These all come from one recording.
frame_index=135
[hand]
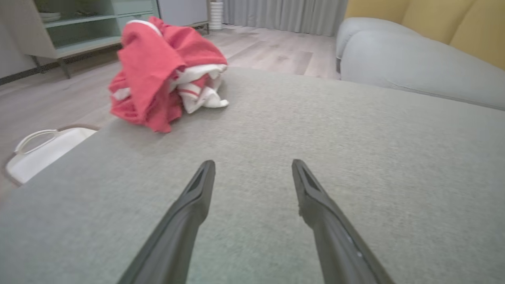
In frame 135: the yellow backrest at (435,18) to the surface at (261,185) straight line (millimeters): 2114
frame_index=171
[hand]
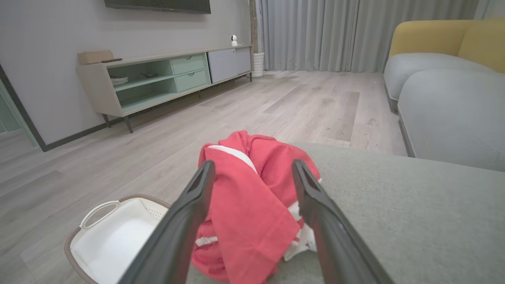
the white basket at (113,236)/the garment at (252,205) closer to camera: garment
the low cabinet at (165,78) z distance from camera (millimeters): 1681
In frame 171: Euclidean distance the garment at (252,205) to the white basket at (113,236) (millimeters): 610
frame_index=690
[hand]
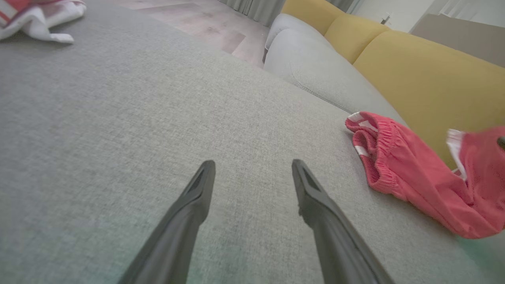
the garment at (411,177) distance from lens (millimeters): 191
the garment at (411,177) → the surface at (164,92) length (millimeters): 258
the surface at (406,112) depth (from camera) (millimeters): 841
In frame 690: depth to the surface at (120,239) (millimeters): 95
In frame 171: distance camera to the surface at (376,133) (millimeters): 1220
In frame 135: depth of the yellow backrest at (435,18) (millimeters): 1428
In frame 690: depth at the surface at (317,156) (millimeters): 208
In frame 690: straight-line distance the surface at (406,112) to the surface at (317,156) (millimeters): 891
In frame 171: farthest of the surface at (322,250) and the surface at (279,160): surface at (279,160)
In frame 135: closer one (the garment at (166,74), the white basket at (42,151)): garment
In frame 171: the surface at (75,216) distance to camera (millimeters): 743
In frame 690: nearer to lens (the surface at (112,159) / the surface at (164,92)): surface at (112,159)
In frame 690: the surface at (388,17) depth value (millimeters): 1889
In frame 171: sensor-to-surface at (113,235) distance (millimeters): 546
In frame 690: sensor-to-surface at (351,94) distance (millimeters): 631
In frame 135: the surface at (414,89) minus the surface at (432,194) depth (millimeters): 352
